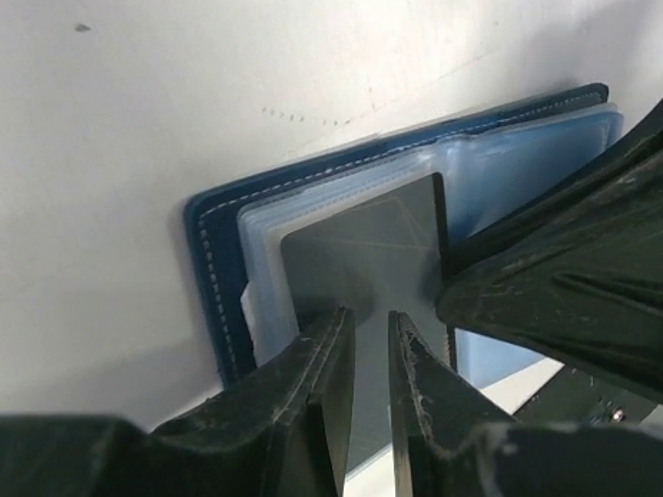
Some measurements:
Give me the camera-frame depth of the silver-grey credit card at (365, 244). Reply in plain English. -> In this image, the depth of the silver-grey credit card at (365, 244) is roughly 6.1 inches.
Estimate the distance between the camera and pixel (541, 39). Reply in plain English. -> The camera's distance to pixel (541, 39) comes out to 7.0 inches.
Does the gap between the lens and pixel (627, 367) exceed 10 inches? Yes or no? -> No.
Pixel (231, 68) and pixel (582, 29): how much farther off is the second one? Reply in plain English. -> The depth gap between pixel (231, 68) and the farther pixel (582, 29) is 2.4 inches.
